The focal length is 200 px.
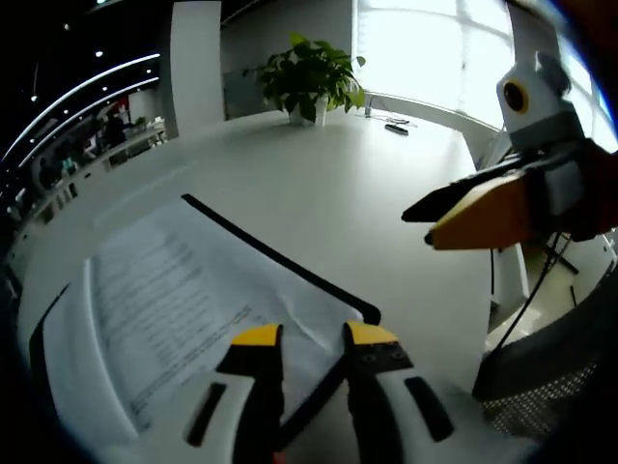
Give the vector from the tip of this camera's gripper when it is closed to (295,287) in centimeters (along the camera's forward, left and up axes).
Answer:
(3.1, 1.6, 1.7)

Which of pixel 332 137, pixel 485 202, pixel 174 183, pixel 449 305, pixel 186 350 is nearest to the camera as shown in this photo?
pixel 485 202

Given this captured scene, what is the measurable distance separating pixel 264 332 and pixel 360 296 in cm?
8.2

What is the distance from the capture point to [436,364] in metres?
0.10

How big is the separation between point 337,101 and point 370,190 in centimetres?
54.0

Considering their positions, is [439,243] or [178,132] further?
[178,132]

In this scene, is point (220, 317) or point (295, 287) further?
point (295, 287)

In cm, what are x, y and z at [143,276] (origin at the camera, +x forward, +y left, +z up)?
(14.3, 16.4, -4.4)

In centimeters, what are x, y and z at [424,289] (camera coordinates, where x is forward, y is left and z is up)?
(14.8, -9.5, -4.9)

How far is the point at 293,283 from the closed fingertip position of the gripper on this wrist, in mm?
43

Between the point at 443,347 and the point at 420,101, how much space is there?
2.21 metres

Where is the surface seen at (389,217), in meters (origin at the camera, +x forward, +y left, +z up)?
(0.228, -0.091, 0.017)

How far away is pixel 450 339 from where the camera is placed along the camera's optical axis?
0.361 feet

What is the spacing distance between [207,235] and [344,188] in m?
0.19

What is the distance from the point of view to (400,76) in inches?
59.10

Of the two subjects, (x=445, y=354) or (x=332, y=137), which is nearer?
(x=445, y=354)

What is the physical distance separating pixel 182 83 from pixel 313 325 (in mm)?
2881

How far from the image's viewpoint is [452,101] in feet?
4.37

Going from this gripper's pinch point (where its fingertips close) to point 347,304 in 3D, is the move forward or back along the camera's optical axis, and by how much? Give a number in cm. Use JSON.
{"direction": "forward", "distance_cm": 2.1}

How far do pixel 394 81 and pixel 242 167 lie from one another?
2.14 m

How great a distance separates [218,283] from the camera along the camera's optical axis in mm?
147

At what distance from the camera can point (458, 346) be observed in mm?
104

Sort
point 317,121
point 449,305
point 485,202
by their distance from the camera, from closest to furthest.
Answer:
point 485,202 < point 449,305 < point 317,121

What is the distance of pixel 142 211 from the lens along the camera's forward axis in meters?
0.25

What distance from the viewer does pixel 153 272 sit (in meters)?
0.15

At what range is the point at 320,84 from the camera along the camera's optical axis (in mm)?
474

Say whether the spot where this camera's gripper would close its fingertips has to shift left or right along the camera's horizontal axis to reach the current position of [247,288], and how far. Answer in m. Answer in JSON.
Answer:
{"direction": "left", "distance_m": 0.053}
